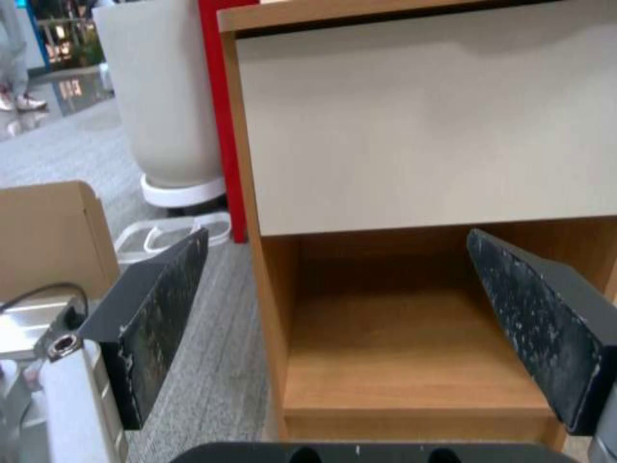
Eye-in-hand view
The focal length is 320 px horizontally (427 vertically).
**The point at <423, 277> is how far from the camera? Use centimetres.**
60.7

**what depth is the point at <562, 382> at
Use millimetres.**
78

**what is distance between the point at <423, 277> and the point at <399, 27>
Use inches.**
16.8

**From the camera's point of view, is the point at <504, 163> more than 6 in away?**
Yes.

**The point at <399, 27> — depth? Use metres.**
0.256

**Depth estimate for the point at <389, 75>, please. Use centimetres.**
27.1

